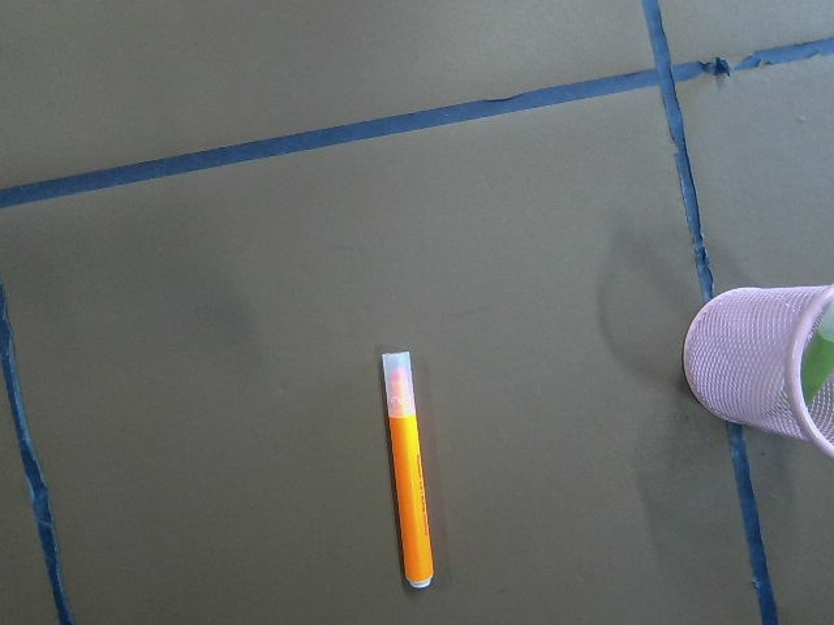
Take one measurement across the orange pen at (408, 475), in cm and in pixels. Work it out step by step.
Actual size ≈ 13.3 cm
Opposite edges: (395, 353), (420, 587)
Apparent size = √((420 − 395)² + (587 − 353)²) = 235 px
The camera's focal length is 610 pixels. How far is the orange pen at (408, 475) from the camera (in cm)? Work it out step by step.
Distance from the camera = focal length × actual size ÷ apparent size = 610 × 13.3 ÷ 235 = 34.5 cm
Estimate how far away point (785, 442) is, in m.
0.368
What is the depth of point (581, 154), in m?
0.359
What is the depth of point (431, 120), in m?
0.352
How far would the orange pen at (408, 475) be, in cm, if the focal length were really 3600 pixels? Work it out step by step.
Distance from the camera = focal length × actual size ÷ apparent size = 3600 × 13.3 ÷ 235 = 203.7 cm
